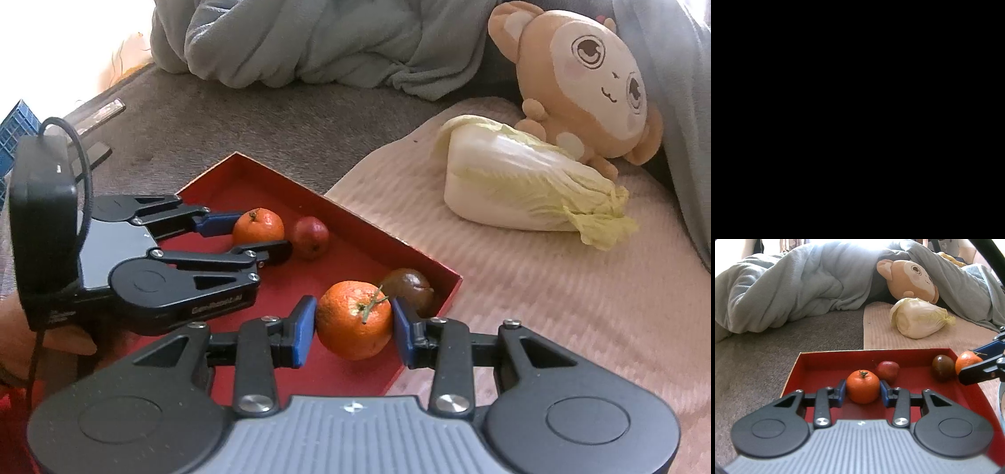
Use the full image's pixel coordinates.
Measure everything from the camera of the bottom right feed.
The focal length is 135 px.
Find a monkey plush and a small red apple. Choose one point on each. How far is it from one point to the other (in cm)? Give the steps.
Monkey plush: at (910, 280), depth ≈ 31.3 cm
Small red apple: at (887, 371), depth ≈ 16.2 cm
Offset in the image plane ≈ 23.7 cm
Depth offset = 31.3 - 16.2 = 15.1 cm
Straight-line distance = √(offset in the image plane² + depth offset²) = √(23.7² + 15.1²) = 28.1 cm
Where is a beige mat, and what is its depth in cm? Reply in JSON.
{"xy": [878, 333], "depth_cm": 26.4}
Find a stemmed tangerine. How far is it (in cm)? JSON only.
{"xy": [967, 362], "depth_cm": 10.4}
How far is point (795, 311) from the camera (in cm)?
30.9
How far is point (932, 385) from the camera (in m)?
0.169
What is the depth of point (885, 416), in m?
0.137
